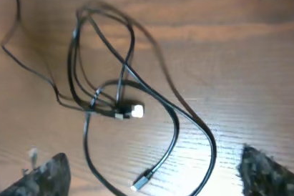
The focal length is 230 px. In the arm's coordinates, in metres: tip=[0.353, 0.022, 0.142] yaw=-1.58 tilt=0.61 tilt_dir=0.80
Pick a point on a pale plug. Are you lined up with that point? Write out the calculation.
Pale plug: pixel (136, 112)
Where the gripper would land if lowered vertically: (218, 123)
Offset right in the image: about -0.096 m
Offset up in the image: about 0.006 m
Image right, in the arm's axes = (cos(yaw), sin(yaw)) = (cos(-1.58), sin(-1.58)) = (-0.009, -1.000)
Image up, in the arm's axes = (-sin(yaw), cos(yaw)) = (1.000, -0.009)
Move = offset right * image right + offset up * image up = -0.096 * (-0.009, -1.000) + 0.006 * (1.000, -0.009) = (0.007, 0.096) m
New position = tip + move = (0.353, 0.022) + (0.007, 0.096) = (0.360, 0.118) m
Length of the move = sqrt(0.007^2 + 0.096^2) = 0.096 m
Lined up (within 0.02 m)? 0.096 >= 0.02, so no
